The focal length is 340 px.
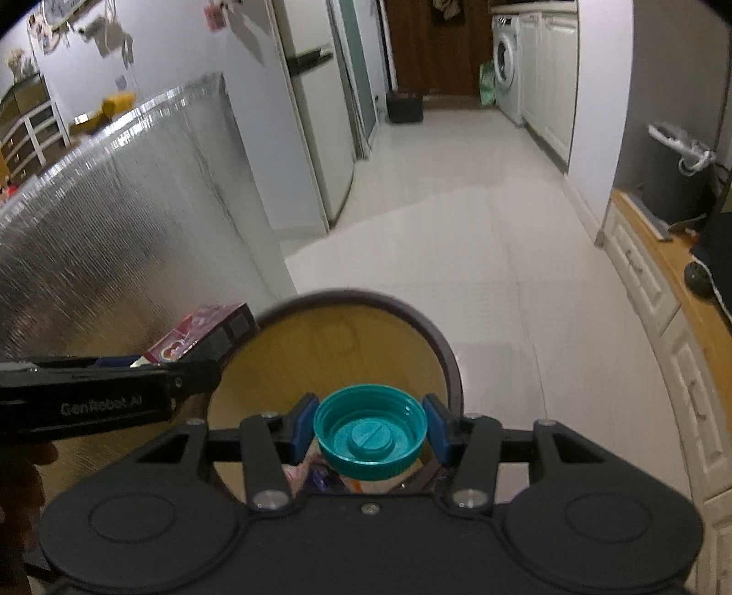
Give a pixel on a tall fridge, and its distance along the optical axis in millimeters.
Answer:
(316, 115), 1054 millimeters

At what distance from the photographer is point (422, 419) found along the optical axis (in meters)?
0.12

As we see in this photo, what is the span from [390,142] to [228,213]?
5.946 ft

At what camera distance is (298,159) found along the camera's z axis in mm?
1089

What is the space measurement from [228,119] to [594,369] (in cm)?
100.9

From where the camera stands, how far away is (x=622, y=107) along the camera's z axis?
70.6 cm

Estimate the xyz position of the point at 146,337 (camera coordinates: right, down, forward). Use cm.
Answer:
(-24.3, 2.1, 30.5)

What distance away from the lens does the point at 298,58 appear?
0.85 metres

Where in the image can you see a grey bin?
(673, 179)

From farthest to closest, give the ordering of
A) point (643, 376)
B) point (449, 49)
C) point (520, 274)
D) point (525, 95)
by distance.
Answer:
1. point (449, 49)
2. point (525, 95)
3. point (520, 274)
4. point (643, 376)

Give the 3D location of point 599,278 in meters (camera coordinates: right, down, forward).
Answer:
(0.779, -0.135, 0.986)

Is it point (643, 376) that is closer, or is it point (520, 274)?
point (643, 376)

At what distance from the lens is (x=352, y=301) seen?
1.183ft

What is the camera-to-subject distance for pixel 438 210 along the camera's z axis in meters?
1.35

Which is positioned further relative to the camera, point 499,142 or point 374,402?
point 499,142

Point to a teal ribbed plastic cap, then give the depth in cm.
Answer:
(371, 433), 12.6 cm

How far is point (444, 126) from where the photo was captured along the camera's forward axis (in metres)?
2.08

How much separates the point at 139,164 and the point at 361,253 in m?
0.98

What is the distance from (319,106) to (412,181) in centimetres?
63.0

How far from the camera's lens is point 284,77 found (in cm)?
85.4

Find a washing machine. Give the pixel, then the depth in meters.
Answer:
(507,69), 1.752 meters
